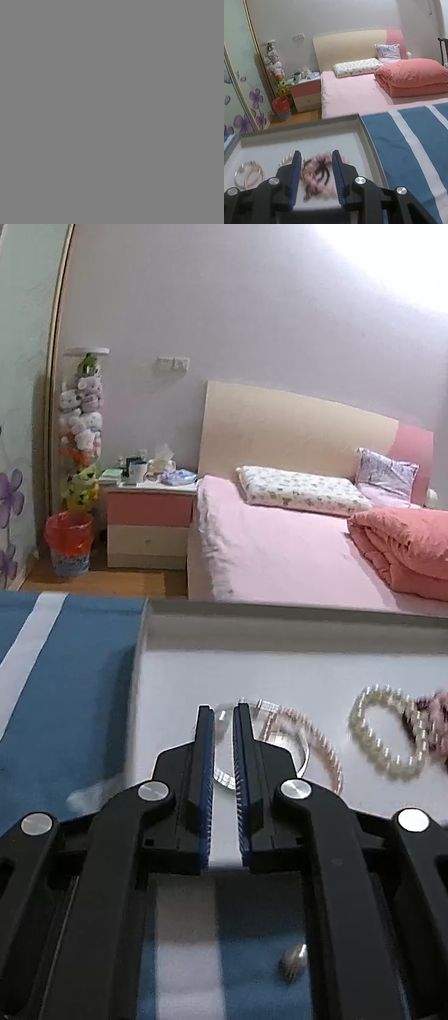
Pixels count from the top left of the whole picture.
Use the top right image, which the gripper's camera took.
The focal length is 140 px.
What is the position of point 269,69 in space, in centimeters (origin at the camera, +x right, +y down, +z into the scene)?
(-96.2, -64.5, 182.9)

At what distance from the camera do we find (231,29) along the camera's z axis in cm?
112.9

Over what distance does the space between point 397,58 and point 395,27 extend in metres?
0.577

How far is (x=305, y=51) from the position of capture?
6.397 ft

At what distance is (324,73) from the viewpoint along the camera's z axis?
6.611 ft

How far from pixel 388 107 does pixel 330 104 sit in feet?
1.522

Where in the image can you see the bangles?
[249, 173]

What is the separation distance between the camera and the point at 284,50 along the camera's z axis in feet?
6.233

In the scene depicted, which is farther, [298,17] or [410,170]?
[298,17]

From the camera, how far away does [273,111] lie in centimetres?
210.7

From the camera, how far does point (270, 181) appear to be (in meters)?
0.068

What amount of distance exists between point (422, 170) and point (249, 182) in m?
0.317

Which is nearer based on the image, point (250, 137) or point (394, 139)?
point (394, 139)

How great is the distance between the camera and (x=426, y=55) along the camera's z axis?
2059mm

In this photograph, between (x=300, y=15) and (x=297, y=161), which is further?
(x=300, y=15)

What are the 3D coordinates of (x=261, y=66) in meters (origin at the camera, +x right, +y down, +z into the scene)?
(-1.138, -0.746, 1.892)

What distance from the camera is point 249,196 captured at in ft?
0.181

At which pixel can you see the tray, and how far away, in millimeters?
[294,136], 313 millimeters

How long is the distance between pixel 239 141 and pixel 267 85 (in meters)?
1.995
